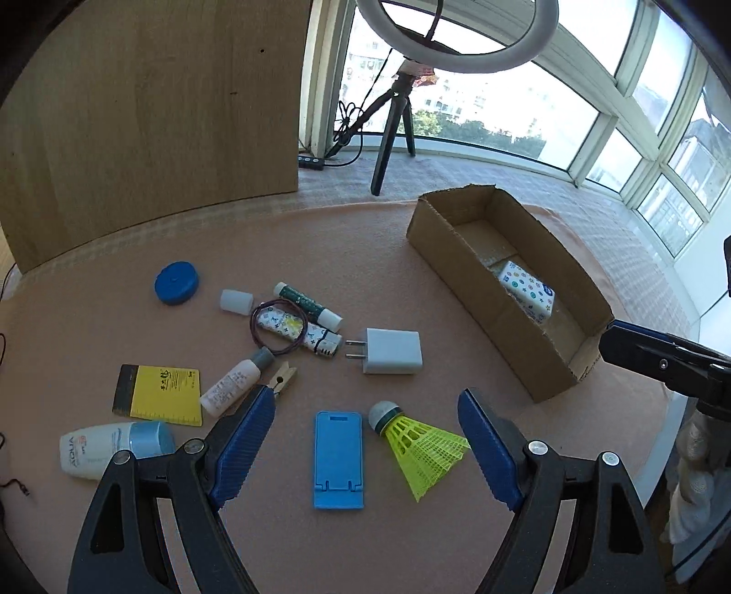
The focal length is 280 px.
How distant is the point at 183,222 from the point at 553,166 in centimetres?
106.2

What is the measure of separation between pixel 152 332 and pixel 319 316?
0.177 m

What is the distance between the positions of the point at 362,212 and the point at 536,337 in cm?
27.1

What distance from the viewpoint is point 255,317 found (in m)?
0.246

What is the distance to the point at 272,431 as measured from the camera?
20.5 cm

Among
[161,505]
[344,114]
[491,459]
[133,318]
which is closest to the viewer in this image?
[491,459]

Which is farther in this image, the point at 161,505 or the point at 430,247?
the point at 430,247

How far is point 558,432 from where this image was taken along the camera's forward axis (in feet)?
0.783

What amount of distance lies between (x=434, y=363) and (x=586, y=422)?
0.223m

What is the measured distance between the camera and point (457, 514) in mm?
185

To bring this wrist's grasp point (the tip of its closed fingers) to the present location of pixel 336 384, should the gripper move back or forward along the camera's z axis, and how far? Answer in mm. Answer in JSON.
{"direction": "forward", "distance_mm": 107}

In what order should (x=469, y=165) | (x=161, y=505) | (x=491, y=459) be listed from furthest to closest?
(x=469, y=165)
(x=161, y=505)
(x=491, y=459)

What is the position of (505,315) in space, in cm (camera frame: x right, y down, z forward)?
(13.7, 0.5, 25.5)

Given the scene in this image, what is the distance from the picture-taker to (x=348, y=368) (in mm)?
248

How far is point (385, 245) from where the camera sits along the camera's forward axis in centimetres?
34.3

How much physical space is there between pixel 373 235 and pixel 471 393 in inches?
11.25

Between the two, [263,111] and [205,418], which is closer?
[205,418]

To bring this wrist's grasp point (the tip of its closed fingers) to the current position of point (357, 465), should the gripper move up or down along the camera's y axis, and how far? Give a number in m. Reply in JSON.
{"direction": "down", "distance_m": 0.086}

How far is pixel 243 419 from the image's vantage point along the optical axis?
84mm

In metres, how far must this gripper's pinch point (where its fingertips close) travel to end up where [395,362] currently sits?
0.107

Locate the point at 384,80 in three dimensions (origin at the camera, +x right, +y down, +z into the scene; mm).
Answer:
(31, -394, 366)

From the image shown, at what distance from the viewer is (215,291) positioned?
10.49 inches

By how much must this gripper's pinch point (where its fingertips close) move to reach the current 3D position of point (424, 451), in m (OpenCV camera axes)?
(0.040, 0.061, 0.043)

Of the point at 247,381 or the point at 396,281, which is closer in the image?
the point at 247,381

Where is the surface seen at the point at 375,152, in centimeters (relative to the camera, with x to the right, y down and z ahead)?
(1.7, -31.5, 50.2)

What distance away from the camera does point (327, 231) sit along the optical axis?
13.41 inches

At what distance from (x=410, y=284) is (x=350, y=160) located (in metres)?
0.298
